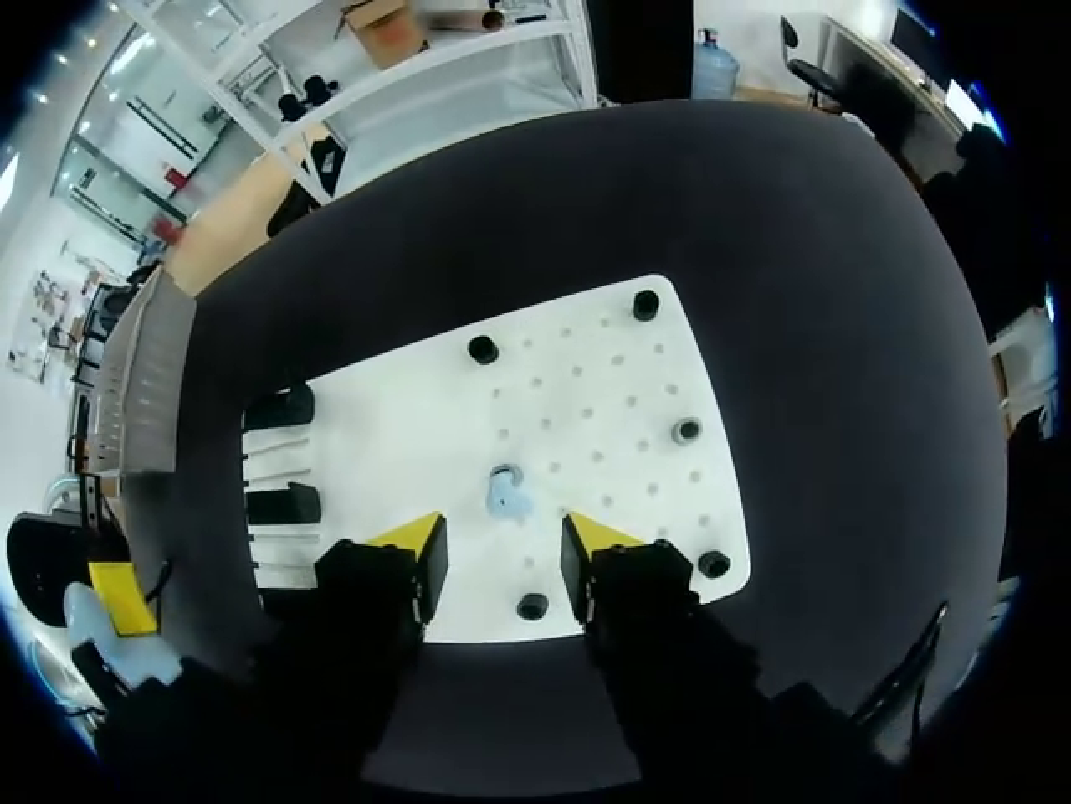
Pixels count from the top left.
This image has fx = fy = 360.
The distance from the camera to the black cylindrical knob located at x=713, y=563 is 12 centimetres.
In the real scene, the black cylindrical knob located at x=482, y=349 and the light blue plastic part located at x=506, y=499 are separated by 7 centimetres, point to point.
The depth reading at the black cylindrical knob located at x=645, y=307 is 16 centimetres.
